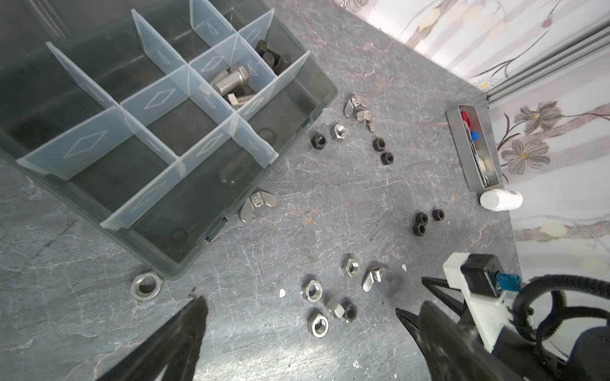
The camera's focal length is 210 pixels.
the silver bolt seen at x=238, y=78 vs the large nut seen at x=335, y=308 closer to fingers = the large nut
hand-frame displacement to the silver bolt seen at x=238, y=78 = 9.1 centimeters to the left, 8.3 centimeters up, 24.3 centimeters forward
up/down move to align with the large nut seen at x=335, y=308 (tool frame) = 15.9 centimeters down
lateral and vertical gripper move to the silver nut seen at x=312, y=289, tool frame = 0.3 centimeters to the right, 15.2 centimeters down
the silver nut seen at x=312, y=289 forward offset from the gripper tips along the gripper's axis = 13.6 centimeters
